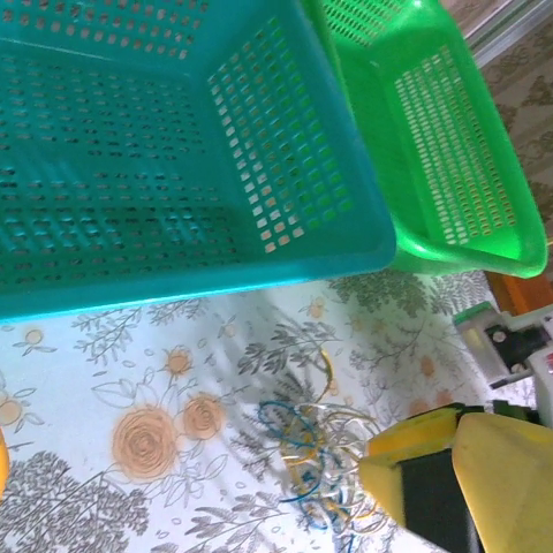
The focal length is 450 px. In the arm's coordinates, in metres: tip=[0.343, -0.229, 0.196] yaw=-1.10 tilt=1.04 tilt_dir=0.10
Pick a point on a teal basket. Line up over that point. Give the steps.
Teal basket: at (135, 297)
Going straight down, the gripper lands at: (48, 484)
Error right in the image ≈ 0.000 m
Error up in the image ≈ 0.062 m
Image right, in the arm's axes = (cos(yaw), sin(yaw)) = (cos(-1.10), sin(-1.10)) = (0.454, -0.891)
Image up, in the arm's axes = (-sin(yaw), cos(yaw)) = (0.891, 0.454)
Move = error right × image right + error up × image up = 0.000 × (0.454, -0.891) + 0.062 × (0.891, 0.454) = (0.055, 0.028) m
Target = tip + move = (0.343, -0.229) + (0.055, 0.028) = (0.398, -0.201) m
Distance to move = √(0.055² + 0.028²) = 0.062 m
Already lined up (within 0.02 m)? 0.062 ≥ 0.02, so no
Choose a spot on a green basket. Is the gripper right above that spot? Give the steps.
Green basket: at (470, 256)
Going straight down, the gripper lands at: (48, 484)
Error right in the image ≈ 0.268 m
Error up in the image ≈ 0.160 m
Image right, in the arm's axes = (cos(yaw), sin(yaw)) = (cos(-1.10), sin(-1.10)) = (0.454, -0.891)
Image up, in the arm's axes = (-sin(yaw), cos(yaw)) = (0.891, 0.454)
Move = error right × image right + error up × image up = 0.268 × (0.454, -0.891) + 0.160 × (0.891, 0.454) = (0.264, -0.166) m
Target = tip + move = (0.343, -0.229) + (0.264, -0.166) = (0.607, -0.395) m
Distance to move = √(0.264² + (-0.166)²) = 0.312 m
Lined up (within 0.02 m)? 0.312 ≥ 0.02, so no
